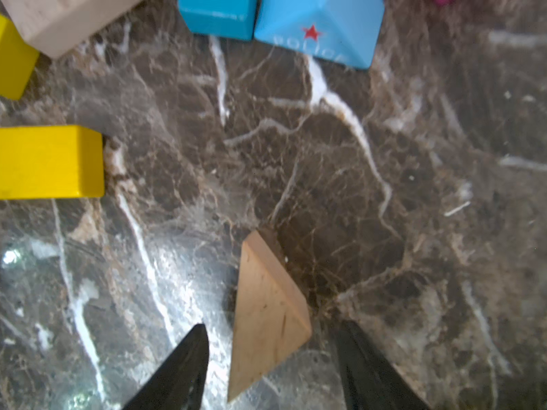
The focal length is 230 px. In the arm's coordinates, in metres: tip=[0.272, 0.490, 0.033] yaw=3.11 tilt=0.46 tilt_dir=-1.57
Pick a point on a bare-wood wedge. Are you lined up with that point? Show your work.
Bare-wood wedge: at (267, 301)
Where the gripper would land: (276, 334)
Gap right in the image ≈ -0.004 m
Gap up in the image ≈ 0.018 m
Image right, in the arm's axes = (cos(yaw), sin(yaw)) = (cos(3.11), sin(3.11)) = (-1.000, 0.032)
Image up, in the arm's axes = (-sin(yaw), cos(yaw)) = (-0.032, -1.000)
Move = gap right × image right + gap up × image up = -0.004 × (-1.000, 0.032) + 0.018 × (-0.032, -1.000) = (0.003, -0.018) m
Target = tip + move = (0.272, 0.490) + (0.003, -0.018) = (0.275, 0.472) m
Length of the move = √(0.003² + (-0.018)²) = 0.018 m
Lined up (within 0.02 m)? 0.018 < 0.02, so yes
